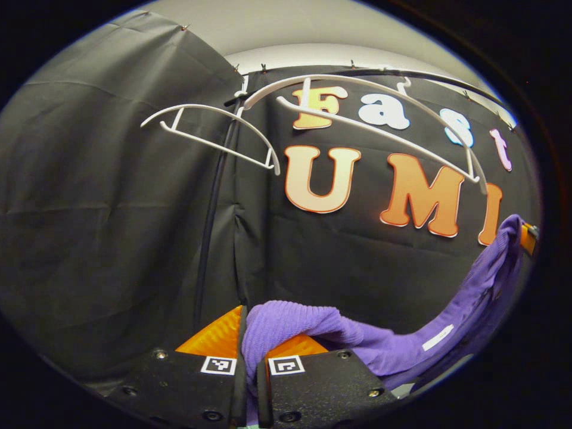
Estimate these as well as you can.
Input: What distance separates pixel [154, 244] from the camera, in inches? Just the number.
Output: 19.9
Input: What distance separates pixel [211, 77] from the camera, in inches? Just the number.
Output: 24.4
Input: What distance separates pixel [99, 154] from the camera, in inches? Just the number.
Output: 11.6
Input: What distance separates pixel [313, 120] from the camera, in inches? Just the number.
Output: 28.1
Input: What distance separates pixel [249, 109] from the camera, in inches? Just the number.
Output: 32.6
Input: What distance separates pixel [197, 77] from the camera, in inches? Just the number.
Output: 21.5
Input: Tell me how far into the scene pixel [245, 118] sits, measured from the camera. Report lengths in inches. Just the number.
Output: 32.8
